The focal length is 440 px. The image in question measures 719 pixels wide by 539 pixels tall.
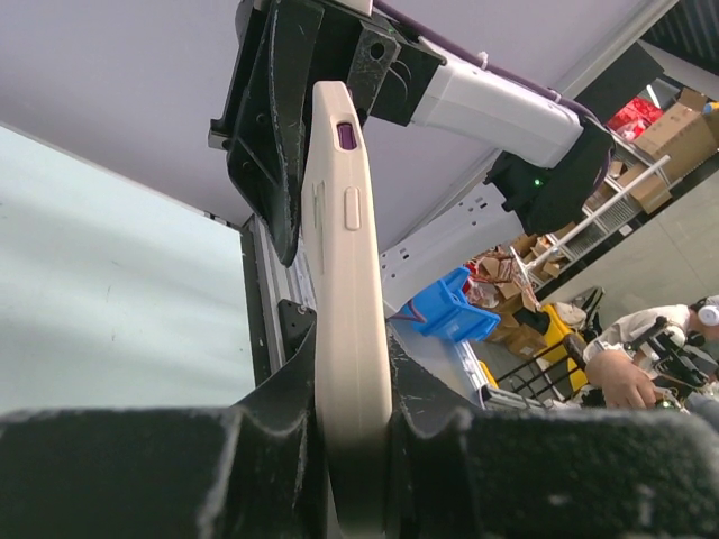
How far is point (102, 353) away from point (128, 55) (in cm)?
40.5

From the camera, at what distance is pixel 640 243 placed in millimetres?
3982

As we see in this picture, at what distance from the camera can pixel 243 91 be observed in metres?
0.239

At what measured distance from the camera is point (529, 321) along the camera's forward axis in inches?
156.42

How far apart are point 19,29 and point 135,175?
0.221m

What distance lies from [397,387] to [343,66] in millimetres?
196

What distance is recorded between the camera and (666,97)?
12.808 feet

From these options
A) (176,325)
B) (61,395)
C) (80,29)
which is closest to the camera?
(61,395)

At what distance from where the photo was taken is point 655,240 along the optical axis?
3945mm

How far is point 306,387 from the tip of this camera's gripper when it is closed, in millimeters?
63

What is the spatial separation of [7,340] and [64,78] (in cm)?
38.9

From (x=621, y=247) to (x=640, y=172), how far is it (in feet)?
2.250

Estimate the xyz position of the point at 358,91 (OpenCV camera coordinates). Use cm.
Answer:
(-0.2, -9.5, 22.9)

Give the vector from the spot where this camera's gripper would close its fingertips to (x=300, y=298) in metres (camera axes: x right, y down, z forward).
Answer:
(-0.099, 0.023, 0.553)

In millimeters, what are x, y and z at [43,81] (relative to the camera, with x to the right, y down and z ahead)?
(-419, -250, 568)

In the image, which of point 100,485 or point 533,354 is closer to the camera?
point 100,485

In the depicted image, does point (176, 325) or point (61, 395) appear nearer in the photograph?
point (61, 395)

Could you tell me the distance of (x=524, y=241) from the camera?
4209mm

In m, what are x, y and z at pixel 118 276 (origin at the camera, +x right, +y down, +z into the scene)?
(-0.276, 0.004, 0.490)

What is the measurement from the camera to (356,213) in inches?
3.69

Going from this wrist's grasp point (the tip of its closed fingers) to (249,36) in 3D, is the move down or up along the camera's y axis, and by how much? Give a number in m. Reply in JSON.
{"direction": "up", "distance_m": 0.139}

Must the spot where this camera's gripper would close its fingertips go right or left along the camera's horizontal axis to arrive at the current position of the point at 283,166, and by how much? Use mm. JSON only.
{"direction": "left", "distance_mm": 36}

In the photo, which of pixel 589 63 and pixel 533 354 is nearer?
pixel 589 63

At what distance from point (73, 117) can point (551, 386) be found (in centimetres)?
365.3

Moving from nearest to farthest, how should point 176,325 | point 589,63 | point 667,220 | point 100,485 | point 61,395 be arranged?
point 100,485 < point 61,395 < point 176,325 < point 589,63 < point 667,220

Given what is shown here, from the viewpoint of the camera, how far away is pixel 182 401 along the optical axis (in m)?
0.440

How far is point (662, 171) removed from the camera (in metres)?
3.727
